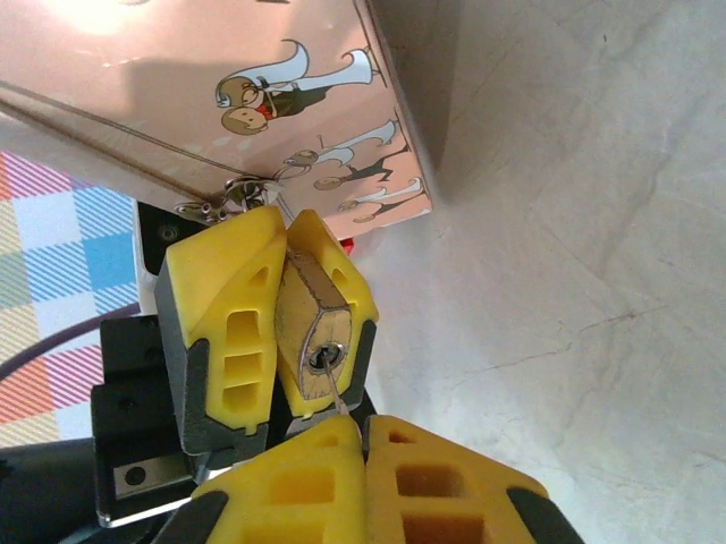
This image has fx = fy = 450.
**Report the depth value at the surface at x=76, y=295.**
72.8 centimeters

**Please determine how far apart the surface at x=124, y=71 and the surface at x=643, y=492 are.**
20.6 centimeters

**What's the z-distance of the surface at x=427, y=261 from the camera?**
28.7 centimeters

